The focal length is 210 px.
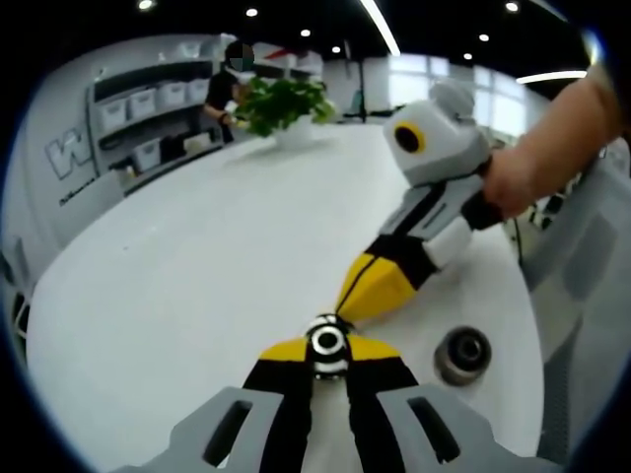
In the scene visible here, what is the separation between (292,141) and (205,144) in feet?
6.32

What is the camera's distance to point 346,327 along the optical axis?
13.1cm

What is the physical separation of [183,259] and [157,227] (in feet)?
0.57

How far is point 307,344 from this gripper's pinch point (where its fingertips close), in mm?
19

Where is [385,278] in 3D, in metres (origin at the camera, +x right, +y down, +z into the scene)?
(0.037, 0.021, 0.118)

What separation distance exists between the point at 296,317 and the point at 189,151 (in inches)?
92.31

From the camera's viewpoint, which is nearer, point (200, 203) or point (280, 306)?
point (280, 306)

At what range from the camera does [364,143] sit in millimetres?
738

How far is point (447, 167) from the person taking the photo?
12.8 cm

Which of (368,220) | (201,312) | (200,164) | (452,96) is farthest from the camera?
(200,164)

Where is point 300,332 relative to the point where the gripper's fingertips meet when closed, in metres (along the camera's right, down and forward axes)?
(-0.021, 0.009, 0.031)

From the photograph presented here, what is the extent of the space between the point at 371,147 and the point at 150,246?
69.8 centimetres

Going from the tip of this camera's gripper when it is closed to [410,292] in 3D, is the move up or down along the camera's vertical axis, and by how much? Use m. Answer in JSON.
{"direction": "up", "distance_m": 0.028}

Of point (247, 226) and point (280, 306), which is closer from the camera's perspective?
point (280, 306)

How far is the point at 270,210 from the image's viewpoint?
1.024 feet

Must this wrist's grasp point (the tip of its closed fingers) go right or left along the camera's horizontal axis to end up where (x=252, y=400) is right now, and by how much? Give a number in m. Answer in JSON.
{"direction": "left", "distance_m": 0.027}

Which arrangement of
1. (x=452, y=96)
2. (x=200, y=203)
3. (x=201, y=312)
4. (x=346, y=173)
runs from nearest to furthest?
(x=452, y=96) → (x=201, y=312) → (x=200, y=203) → (x=346, y=173)

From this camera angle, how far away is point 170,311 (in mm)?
159

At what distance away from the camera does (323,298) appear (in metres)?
0.17

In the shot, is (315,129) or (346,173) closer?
(346,173)

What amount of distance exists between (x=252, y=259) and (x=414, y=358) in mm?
182

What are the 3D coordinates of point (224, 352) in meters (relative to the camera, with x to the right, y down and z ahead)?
(-0.076, 0.083, 0.131)

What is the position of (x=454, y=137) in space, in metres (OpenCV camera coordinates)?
(0.088, -0.071, 0.108)

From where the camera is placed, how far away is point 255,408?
0.05 meters

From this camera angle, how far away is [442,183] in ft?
0.47

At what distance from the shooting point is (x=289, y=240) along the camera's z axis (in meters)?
0.24

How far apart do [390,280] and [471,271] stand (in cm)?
13.0
